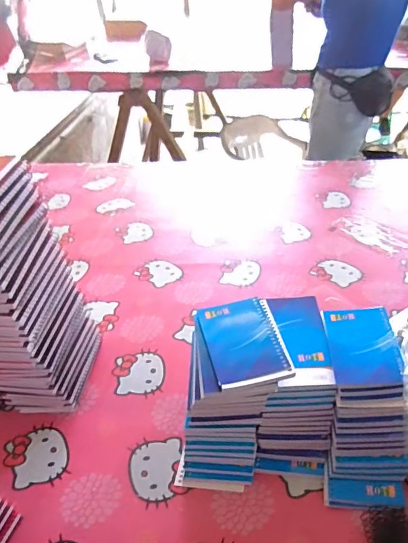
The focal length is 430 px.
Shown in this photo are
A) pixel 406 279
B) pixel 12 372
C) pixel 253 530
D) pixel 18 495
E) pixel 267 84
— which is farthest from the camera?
pixel 267 84

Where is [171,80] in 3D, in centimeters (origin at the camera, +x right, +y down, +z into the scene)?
(-12.3, -76.5, 199.2)

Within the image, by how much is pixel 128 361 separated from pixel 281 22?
1.70 m

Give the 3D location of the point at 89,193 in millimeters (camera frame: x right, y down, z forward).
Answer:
(-264, -172, 1105)

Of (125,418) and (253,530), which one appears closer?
(253,530)

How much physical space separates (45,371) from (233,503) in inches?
10.71

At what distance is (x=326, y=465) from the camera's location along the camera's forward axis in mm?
458

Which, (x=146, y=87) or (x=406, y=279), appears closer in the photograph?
(x=406, y=279)

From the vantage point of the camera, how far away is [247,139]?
2343 millimetres

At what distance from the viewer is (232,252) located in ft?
2.77

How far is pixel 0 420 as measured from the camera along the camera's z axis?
1.888ft

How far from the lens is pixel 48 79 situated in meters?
2.06

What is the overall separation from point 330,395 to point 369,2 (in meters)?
1.58

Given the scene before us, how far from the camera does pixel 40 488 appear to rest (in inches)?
19.14

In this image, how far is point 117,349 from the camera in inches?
25.70

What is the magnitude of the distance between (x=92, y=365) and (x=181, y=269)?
25.4 centimetres

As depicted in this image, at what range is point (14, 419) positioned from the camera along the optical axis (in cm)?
57.4

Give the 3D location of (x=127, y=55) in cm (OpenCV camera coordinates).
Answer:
(-36.1, -103.8, 242.6)

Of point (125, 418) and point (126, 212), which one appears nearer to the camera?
point (125, 418)

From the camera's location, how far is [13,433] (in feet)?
1.81

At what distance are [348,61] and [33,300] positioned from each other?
1.59 metres

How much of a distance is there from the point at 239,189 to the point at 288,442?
72.4cm

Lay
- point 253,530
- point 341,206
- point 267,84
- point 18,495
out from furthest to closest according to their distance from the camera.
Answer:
point 267,84, point 341,206, point 18,495, point 253,530
